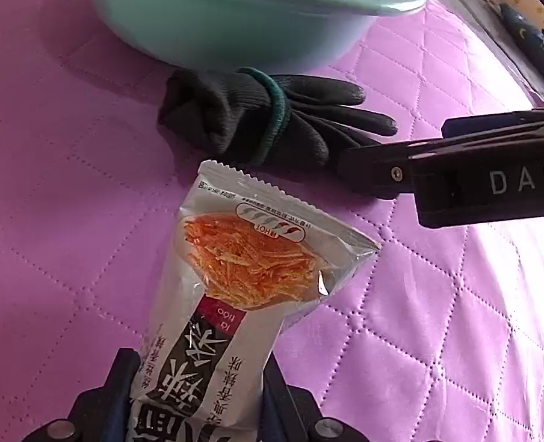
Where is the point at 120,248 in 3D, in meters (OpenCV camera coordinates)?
(-0.062, 0.011, 0.142)

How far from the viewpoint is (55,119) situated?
0.162 metres

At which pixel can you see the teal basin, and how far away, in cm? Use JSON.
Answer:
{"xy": [258, 23], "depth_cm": 12.7}

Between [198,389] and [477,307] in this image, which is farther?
[477,307]

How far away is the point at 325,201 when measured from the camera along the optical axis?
0.596 ft

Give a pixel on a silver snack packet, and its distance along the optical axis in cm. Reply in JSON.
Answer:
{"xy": [233, 317], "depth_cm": 10.5}

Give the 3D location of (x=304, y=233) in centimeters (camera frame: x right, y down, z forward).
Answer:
(1.1, 0.4, 12.5)

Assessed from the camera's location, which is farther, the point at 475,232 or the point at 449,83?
the point at 449,83

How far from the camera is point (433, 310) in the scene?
0.171 metres

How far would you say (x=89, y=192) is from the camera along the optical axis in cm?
15.0

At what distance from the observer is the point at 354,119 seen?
18.4cm

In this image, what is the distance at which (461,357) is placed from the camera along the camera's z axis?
0.538 feet

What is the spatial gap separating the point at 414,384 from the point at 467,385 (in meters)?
0.037

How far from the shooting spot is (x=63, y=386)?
11.0cm

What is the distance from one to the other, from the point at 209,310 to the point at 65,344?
0.208 ft

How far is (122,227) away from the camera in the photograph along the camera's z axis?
0.482 ft

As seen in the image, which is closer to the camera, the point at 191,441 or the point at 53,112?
the point at 191,441

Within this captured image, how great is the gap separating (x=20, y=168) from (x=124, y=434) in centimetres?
13.3

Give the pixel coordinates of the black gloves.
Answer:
[258,118]

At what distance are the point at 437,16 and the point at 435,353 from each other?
363 millimetres
